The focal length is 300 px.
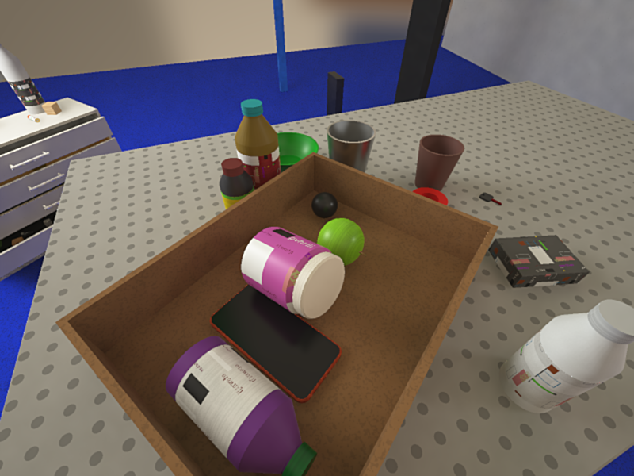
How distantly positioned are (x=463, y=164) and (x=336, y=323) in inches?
18.10

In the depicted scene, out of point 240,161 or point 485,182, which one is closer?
point 240,161

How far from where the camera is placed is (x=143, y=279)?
0.337 metres

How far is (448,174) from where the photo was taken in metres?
0.531

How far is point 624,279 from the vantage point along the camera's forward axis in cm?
42.2

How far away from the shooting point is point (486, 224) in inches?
15.26

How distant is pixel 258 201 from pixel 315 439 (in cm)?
30.1

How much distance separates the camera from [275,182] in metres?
0.453

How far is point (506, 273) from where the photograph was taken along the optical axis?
419mm

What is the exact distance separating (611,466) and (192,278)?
1.474 metres

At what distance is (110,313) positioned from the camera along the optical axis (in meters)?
0.323

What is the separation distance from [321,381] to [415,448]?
105 mm

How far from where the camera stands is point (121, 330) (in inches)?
13.55

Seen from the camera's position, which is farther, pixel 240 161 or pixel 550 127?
pixel 550 127

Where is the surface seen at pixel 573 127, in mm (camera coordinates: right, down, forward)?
(639, -276, 753)

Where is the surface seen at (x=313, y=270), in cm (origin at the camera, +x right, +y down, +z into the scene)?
(-0.4, 3.3, 30.6)

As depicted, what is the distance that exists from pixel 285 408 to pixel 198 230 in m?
0.230

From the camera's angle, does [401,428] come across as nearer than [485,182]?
Yes

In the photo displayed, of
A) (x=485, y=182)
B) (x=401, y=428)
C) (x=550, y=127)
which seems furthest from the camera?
(x=550, y=127)

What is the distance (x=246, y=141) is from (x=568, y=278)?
48.5 cm

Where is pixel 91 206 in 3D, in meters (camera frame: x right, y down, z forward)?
(-0.390, -0.054, 0.522)

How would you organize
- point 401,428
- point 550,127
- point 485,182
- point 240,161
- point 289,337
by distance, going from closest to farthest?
point 401,428 < point 289,337 < point 240,161 < point 485,182 < point 550,127

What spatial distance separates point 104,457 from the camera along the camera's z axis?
275mm
